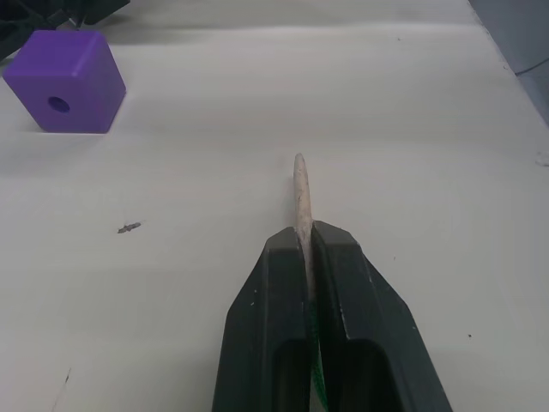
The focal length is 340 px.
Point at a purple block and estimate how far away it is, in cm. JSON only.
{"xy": [63, 75], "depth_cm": 11.9}
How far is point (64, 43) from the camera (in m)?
0.128
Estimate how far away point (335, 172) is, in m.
0.128
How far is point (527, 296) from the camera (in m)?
0.101
